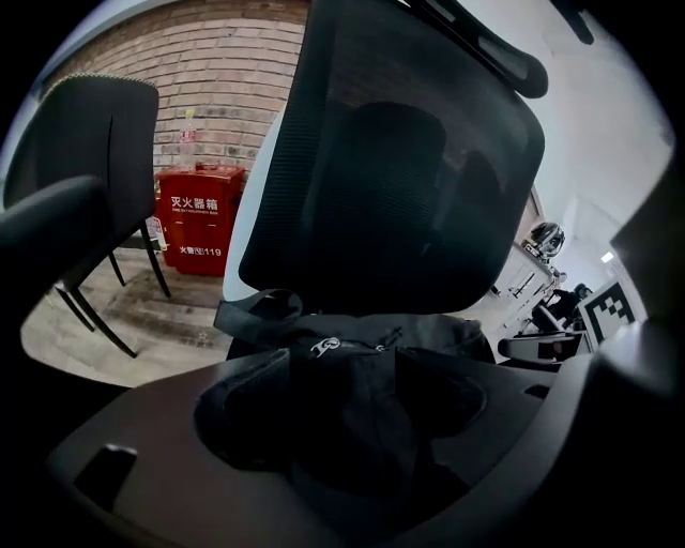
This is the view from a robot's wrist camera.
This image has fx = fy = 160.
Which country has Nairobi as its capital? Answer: Kenya
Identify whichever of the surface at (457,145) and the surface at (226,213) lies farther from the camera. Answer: Looking at the surface at (457,145) and the surface at (226,213), the one further back is the surface at (226,213).
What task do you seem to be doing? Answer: Handling a black bag on a chair
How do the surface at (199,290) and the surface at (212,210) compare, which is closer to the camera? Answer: Of the surface at (199,290) and the surface at (212,210), the camera is closer to the surface at (212,210).
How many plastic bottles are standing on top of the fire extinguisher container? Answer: One
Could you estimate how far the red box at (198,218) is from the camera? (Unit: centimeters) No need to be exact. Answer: In camera coordinates, the red box at (198,218) has a depth of 52 cm.
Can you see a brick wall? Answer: Yes
